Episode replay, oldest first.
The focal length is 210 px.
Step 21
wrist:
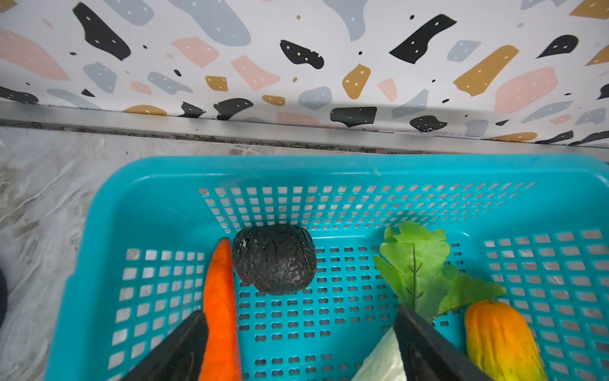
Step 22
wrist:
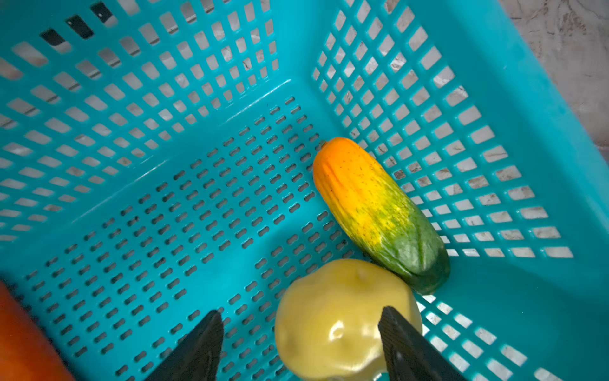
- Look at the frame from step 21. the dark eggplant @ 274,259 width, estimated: 6.6 cm
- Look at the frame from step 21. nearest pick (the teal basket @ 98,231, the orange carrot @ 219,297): the teal basket
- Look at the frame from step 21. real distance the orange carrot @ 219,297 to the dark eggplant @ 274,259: 6.4 cm
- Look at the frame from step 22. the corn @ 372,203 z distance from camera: 13.5 cm
